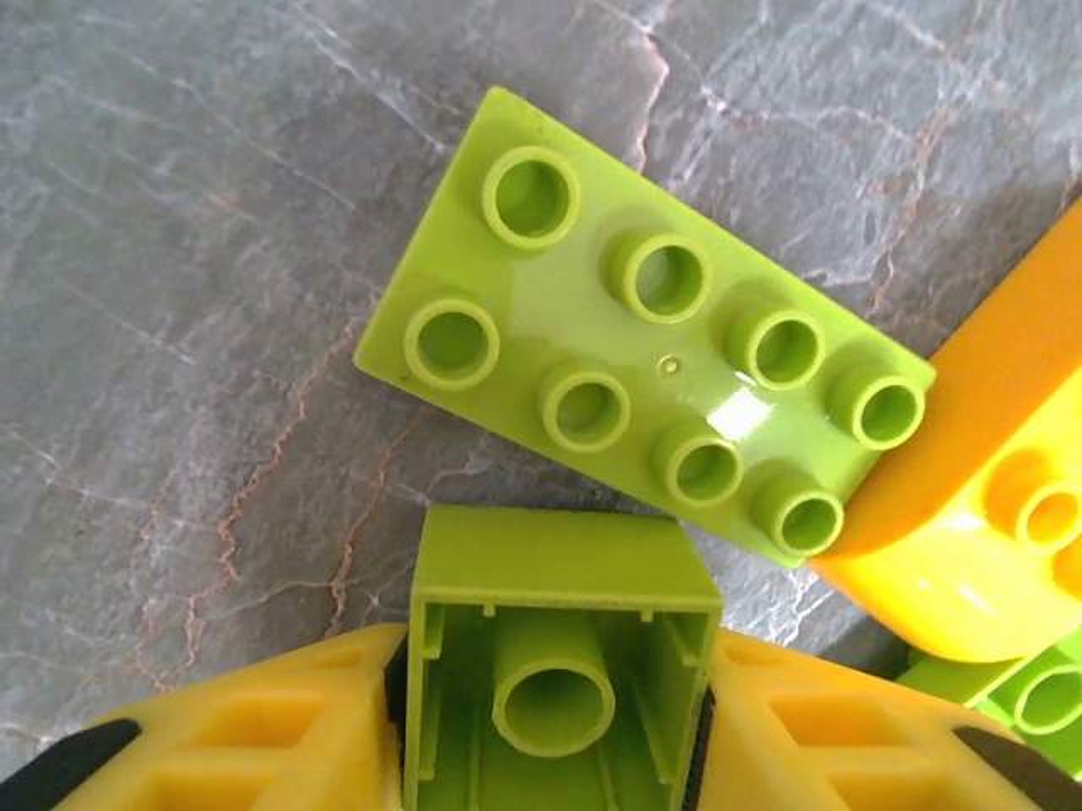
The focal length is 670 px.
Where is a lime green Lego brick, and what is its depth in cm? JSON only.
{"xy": [565, 308], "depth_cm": 7.1}
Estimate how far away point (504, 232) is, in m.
0.064
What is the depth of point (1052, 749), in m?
0.108
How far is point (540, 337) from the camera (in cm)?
7.2
